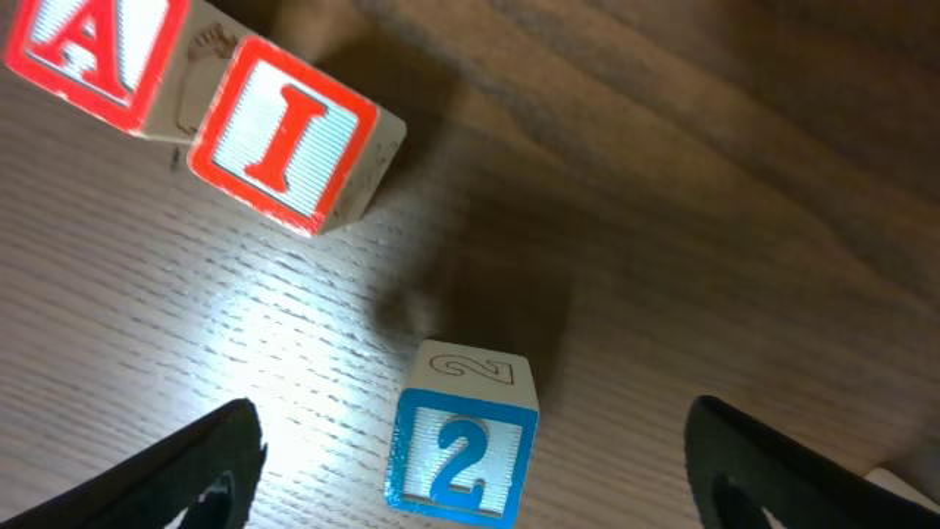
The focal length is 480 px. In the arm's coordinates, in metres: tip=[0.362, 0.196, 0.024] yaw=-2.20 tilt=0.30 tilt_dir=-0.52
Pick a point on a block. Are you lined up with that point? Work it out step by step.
Block: pixel (467, 403)
Going straight down, the gripper lands at: (465, 427)
Error right in the picture ≈ 0.000 m
Error up in the picture ≈ 0.006 m
Picture right, in the arm's axes = (cos(yaw), sin(yaw)) = (cos(-2.20), sin(-2.20)) = (-0.589, -0.808)
Picture up, in the arm's axes = (-sin(yaw), cos(yaw)) = (0.808, -0.589)
Move = error right * picture right + error up * picture up = 0.000 * (-0.589, -0.808) + 0.006 * (0.808, -0.589) = (0.005, -0.004) m
Goal = tip + move = (0.362, 0.196) + (0.005, -0.004) = (0.367, 0.192) m
Length of the move = sqrt(0.005^2 + (-0.004)^2) = 0.006 m
Lined up (within 0.02 m)? 0.006 < 0.02, so yes
